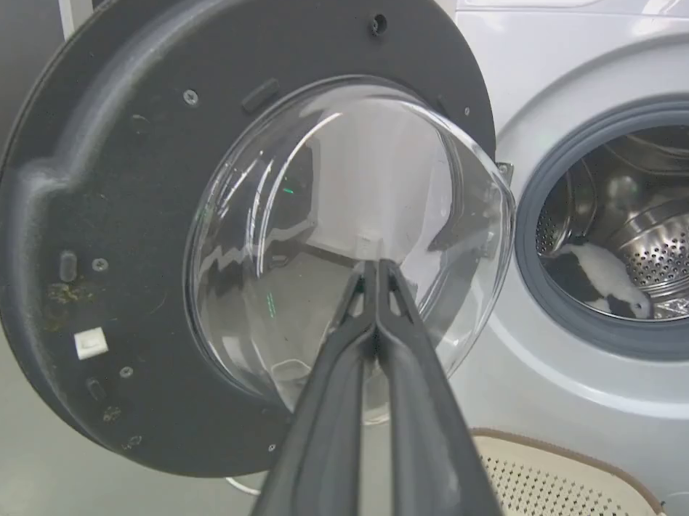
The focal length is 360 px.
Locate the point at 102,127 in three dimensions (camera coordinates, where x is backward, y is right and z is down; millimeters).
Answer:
(-180, -118, -64)

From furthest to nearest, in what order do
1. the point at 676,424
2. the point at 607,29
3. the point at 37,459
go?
the point at 37,459 > the point at 676,424 > the point at 607,29

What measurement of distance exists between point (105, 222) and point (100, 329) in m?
0.060

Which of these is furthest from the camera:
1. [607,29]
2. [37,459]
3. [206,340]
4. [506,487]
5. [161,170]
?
[37,459]

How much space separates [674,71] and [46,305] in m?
0.572

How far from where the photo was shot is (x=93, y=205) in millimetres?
187

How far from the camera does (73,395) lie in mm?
202

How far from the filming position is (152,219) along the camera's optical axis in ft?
0.669

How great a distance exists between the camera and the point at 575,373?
0.506 m

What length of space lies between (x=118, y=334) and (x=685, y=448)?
26.74 inches

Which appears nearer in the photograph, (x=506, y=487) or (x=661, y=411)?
(x=661, y=411)

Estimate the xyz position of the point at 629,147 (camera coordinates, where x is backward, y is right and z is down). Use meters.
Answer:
(-0.625, 0.556, -0.217)

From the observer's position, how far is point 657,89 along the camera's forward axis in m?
0.345

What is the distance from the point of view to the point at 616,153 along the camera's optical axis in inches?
25.49

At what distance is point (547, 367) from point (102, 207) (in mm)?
586

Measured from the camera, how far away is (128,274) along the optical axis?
8.03 inches

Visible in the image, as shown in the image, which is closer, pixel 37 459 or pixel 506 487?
pixel 506 487

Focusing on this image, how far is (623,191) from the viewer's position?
2.249 ft

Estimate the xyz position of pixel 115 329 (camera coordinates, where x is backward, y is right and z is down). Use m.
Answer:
(-0.209, -0.127, 0.040)

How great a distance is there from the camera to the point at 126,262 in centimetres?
20.2

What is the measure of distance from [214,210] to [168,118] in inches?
2.16

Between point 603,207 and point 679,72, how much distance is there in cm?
44.7

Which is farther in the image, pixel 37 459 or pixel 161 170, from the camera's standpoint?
pixel 37 459
